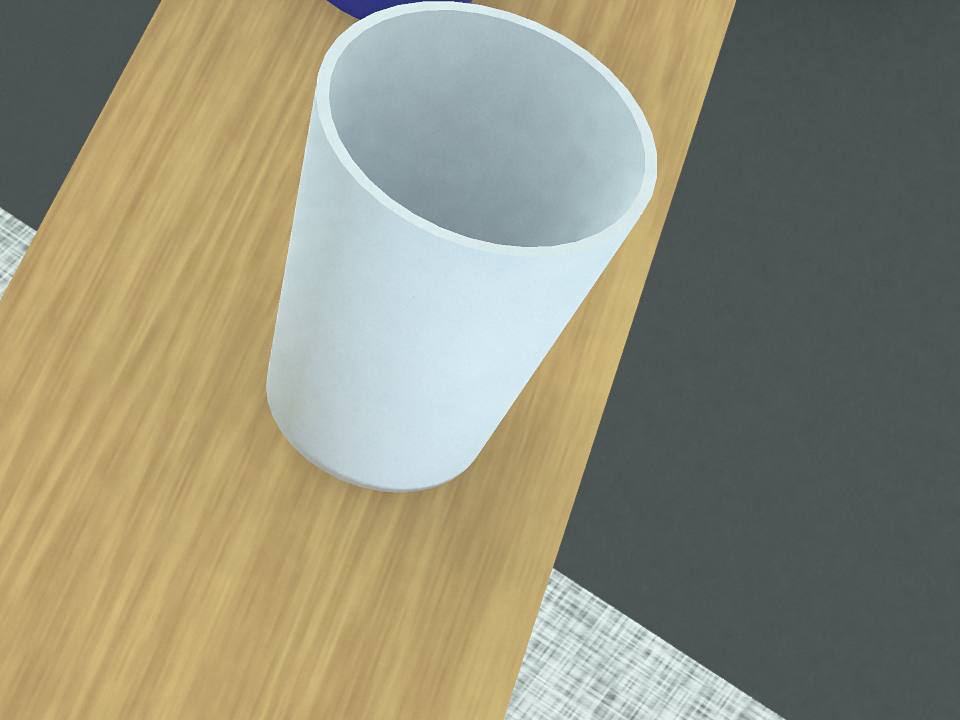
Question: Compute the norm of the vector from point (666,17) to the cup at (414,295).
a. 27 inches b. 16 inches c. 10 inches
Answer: c

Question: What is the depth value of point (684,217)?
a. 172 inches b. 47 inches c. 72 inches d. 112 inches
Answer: d

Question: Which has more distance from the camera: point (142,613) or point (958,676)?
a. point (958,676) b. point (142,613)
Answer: a

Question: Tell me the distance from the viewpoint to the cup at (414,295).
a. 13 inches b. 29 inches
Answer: b

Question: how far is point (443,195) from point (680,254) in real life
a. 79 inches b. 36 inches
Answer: a

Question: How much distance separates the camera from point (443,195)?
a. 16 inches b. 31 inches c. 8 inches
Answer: b

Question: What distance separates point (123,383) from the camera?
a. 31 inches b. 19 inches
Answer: a

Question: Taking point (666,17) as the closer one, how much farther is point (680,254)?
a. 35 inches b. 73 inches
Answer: b

